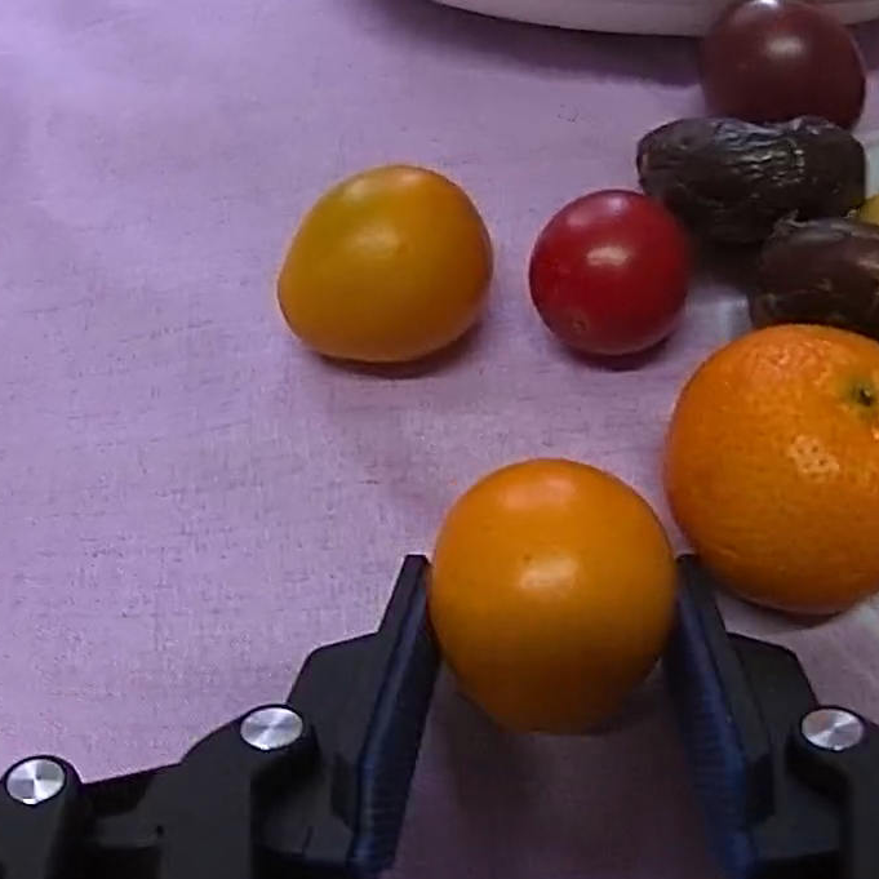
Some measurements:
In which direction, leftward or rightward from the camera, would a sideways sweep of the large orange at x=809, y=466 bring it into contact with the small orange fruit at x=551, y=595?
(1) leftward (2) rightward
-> 1
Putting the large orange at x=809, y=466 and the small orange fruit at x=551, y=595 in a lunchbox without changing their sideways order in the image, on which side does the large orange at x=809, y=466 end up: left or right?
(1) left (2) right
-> 2
